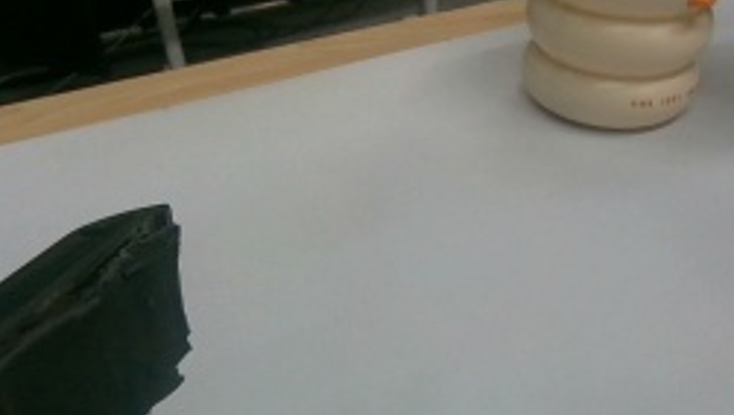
Depth of pixel (592, 355) from the viewer? Answer: Somewhere near 0.226 metres.
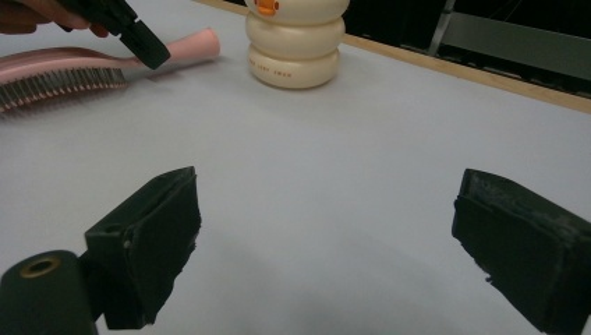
Depth of pixel (264, 63) from the viewer? Answer: Somewhere near 0.304 metres.
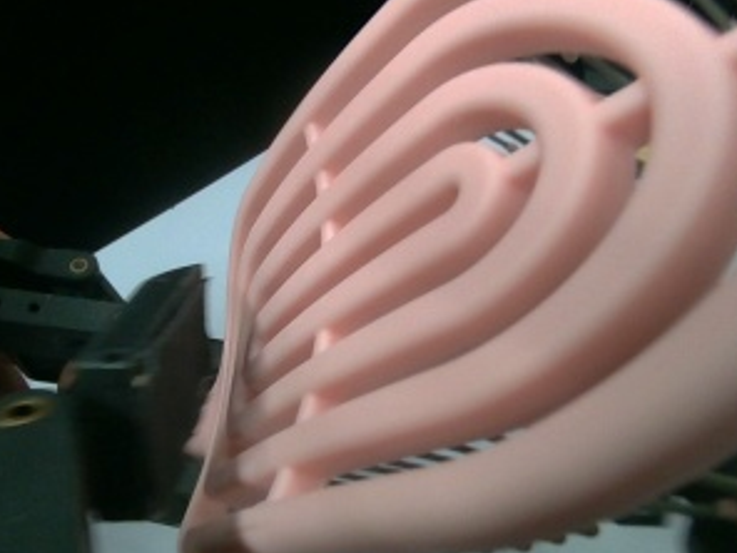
Depth of pixel (292, 359) from the viewer? Answer: Somewhere near 0.088 metres.
